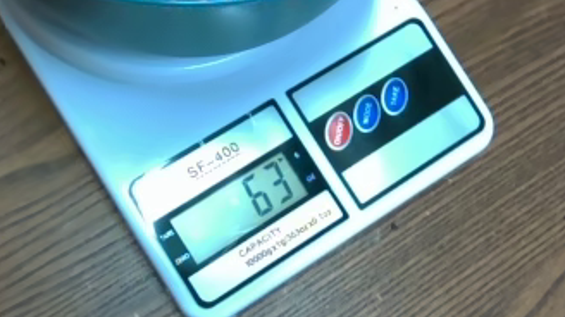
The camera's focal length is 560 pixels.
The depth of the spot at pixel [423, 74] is 24 cm.
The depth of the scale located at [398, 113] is 24 cm.
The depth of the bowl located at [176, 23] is 15 cm.
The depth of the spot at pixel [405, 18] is 25 cm.
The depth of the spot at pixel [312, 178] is 22 cm.
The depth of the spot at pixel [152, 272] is 22 cm.
